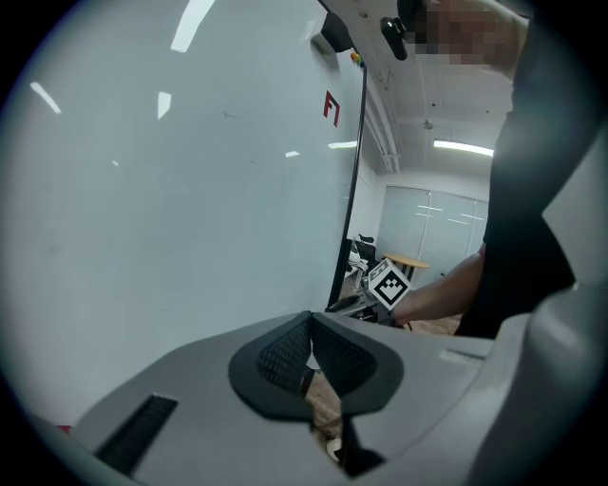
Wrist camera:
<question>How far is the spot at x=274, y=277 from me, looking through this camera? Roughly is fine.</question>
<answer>about 8 in</answer>
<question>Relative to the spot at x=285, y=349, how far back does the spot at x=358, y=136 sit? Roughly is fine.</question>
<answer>about 9 in</answer>
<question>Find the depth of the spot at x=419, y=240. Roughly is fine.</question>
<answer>about 110 in</answer>
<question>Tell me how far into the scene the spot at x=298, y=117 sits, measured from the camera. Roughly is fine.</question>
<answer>about 6 in</answer>
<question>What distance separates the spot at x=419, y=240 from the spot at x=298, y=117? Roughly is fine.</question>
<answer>about 147 in</answer>
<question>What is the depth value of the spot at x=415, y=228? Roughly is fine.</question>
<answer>about 112 in</answer>
